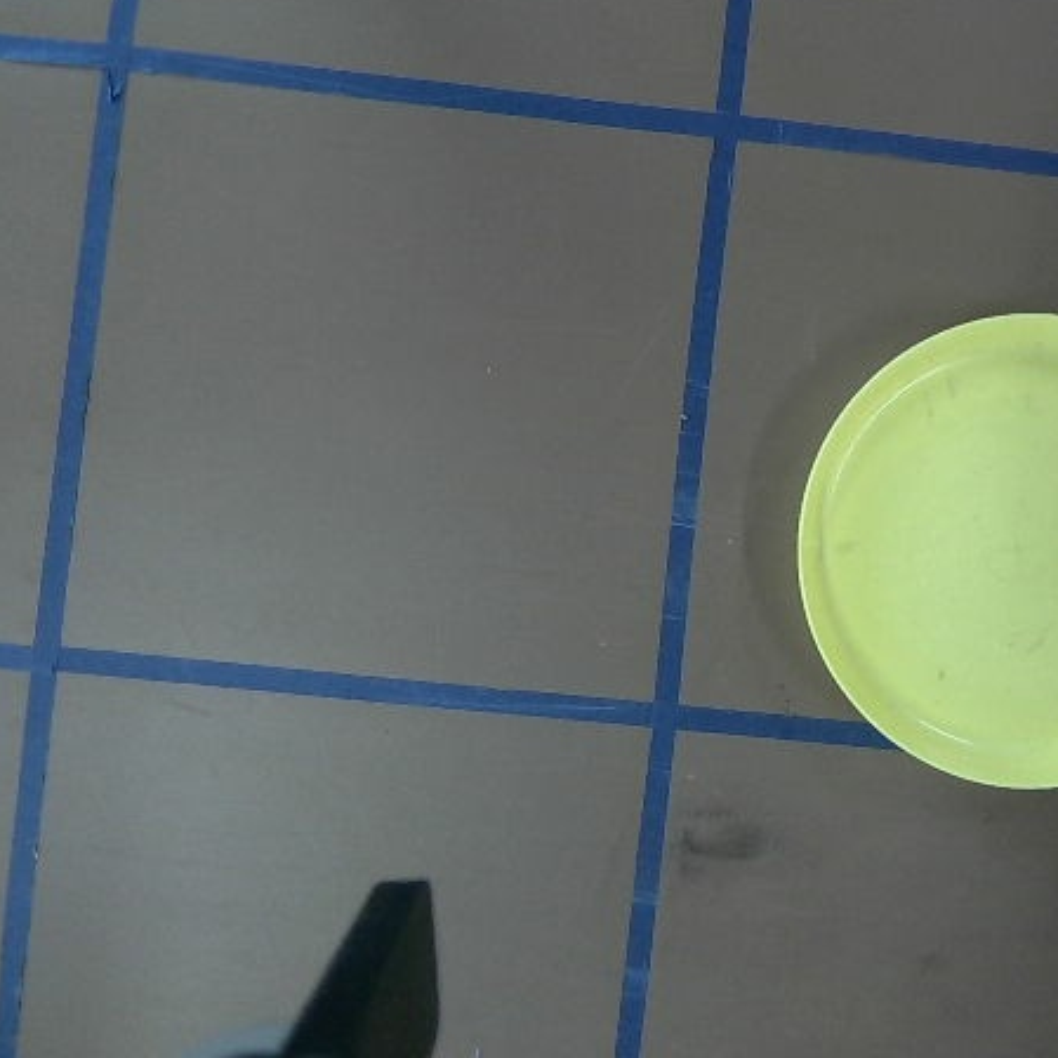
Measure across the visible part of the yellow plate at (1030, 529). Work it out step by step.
Real size ~ 18.4 cm
Opposite edges: (1030, 314), (1030, 785)
Size in the image = 785 - 314 = 471 px
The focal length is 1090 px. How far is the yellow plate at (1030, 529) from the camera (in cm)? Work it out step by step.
Distance from the camera = focal length * real size / size in the image = 1090 * 18.4 / 471 = 42.6 cm
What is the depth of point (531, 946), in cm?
43.2
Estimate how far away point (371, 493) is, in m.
0.429
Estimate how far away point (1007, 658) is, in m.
0.435
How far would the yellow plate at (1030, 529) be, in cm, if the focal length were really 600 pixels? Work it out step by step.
Distance from the camera = focal length * real size / size in the image = 600 * 18.4 / 471 = 23.4 cm
